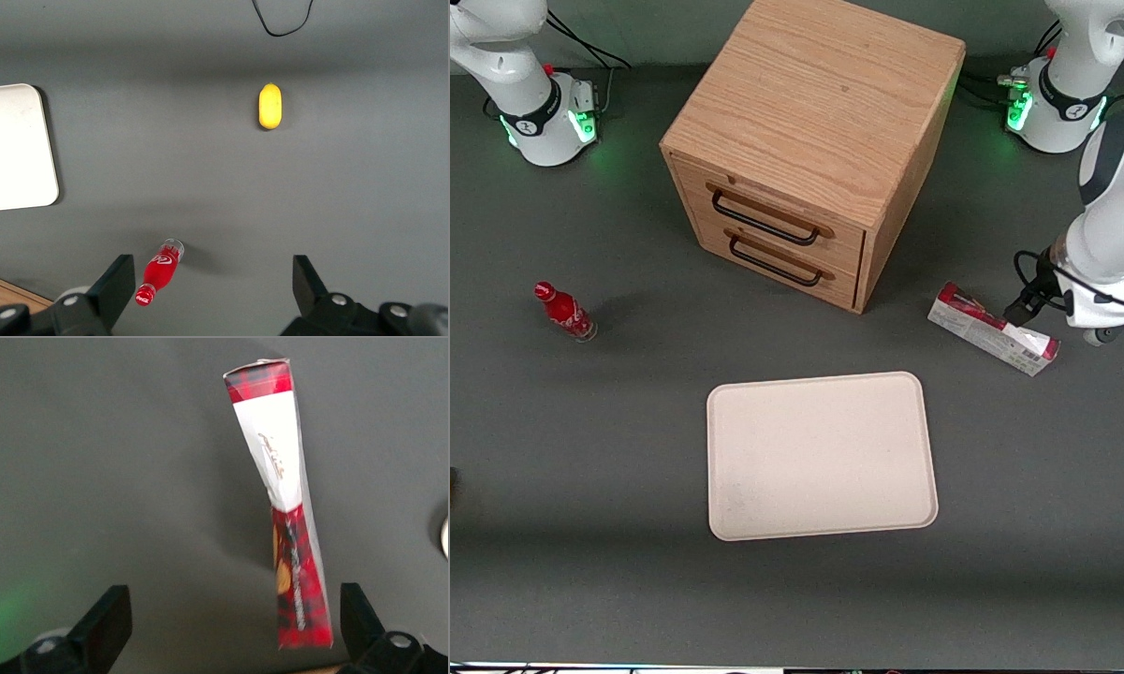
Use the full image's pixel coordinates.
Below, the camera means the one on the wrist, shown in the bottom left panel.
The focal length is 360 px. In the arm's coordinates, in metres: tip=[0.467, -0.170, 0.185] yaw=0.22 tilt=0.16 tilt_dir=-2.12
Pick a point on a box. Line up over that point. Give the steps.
Box: at (279, 523)
Going straight down, the gripper lands at: (266, 474)
Gap right in the picture ≈ 0.018 m
Gap up in the picture ≈ -0.004 m
Picture right, in the arm's axes = (cos(yaw), sin(yaw)) = (cos(0.22), sin(0.22)) = (0.976, 0.218)
Picture up, in the arm's axes = (-sin(yaw), cos(yaw)) = (-0.218, 0.976)
Move = gap right · picture right + gap up · picture up = 0.018 · (0.976, 0.218) + (-0.004) · (-0.218, 0.976) = (0.018, 0.000) m
Goal = tip + move = (0.467, -0.170) + (0.018, 0.000) = (0.485, -0.170) m
Distance to move = √(0.018² + 0.000²) = 0.018 m
Lined up before moving (within 0.02 m)? 0.018 < 0.02, so yes
